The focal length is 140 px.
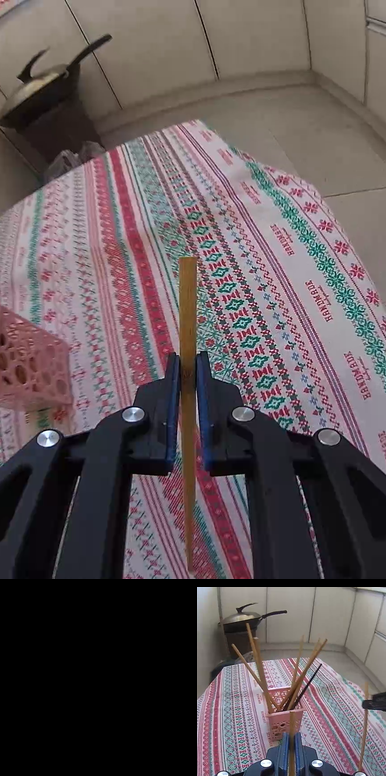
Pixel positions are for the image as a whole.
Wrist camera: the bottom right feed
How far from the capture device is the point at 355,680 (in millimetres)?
1036

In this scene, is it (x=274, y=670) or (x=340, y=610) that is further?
(x=340, y=610)

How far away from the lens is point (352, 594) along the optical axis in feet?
3.466

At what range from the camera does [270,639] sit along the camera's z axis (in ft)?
4.147

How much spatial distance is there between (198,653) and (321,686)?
2.314ft

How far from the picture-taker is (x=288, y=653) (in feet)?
4.281

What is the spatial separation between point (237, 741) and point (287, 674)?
30.7 centimetres

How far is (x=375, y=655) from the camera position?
3.077 ft

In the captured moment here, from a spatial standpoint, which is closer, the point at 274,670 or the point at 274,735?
the point at 274,735

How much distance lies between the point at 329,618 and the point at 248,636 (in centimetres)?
76.9

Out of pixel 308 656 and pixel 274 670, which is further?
pixel 308 656

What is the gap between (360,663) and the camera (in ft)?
3.870

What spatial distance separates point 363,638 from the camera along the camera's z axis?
1.074 m

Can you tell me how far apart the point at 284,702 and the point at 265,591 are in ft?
3.539

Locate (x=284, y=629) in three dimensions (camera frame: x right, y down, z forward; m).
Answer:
(-0.068, -0.483, 1.228)

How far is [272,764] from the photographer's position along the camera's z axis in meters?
0.067

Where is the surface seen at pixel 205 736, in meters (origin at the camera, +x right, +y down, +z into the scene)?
(-0.226, 0.135, 0.289)
